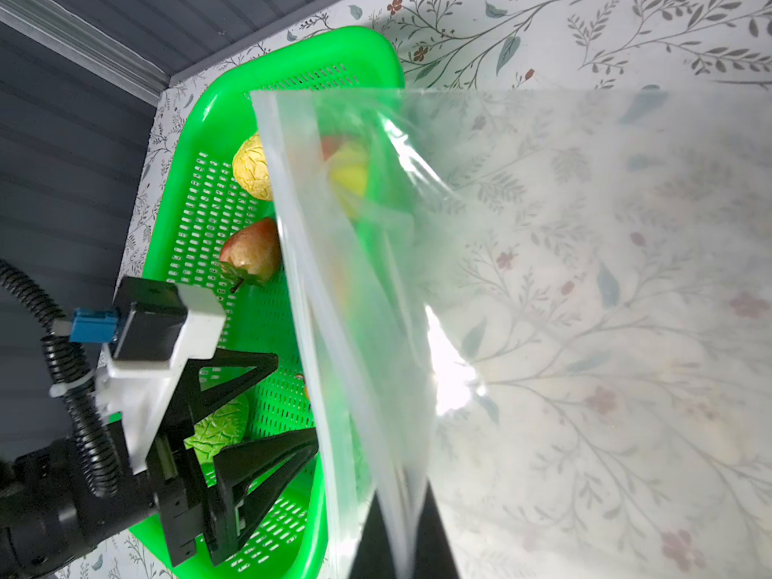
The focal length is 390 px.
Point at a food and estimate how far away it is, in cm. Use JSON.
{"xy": [249, 256], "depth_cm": 37.3}
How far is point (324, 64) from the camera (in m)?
0.309
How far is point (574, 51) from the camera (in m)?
0.293
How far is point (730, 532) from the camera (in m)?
0.196
